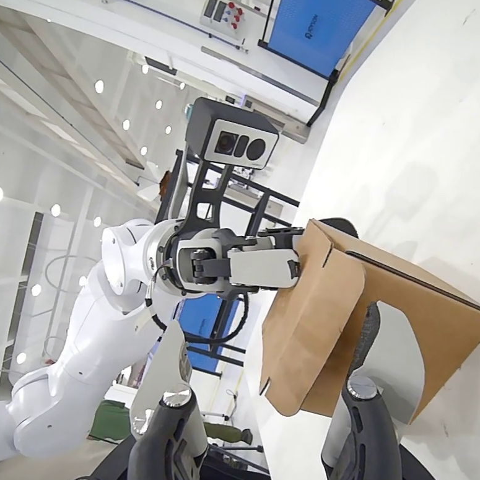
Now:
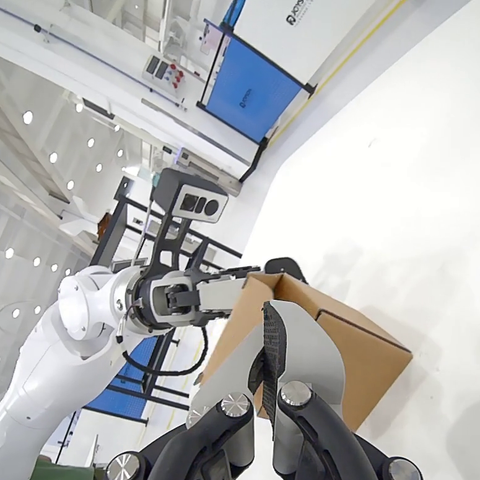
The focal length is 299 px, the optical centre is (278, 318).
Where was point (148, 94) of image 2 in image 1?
[208, 40]
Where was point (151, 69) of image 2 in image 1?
[209, 11]
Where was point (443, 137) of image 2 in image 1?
out of view
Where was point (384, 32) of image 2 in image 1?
out of view
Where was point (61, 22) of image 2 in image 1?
out of view
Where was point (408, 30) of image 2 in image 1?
out of view
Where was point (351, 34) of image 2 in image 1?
out of view
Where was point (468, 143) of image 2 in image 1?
out of view
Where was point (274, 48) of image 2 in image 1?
out of view
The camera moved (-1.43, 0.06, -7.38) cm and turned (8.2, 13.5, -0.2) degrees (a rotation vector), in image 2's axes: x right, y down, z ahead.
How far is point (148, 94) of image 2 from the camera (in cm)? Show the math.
Same point in image 1: (208, 40)
Lens distortion: too large to triangulate
Estimated depth ≈ 290.9 cm
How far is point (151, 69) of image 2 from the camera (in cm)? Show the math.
Same point in image 1: (209, 11)
Lens distortion: too large to triangulate
Estimated depth ≈ 284.0 cm
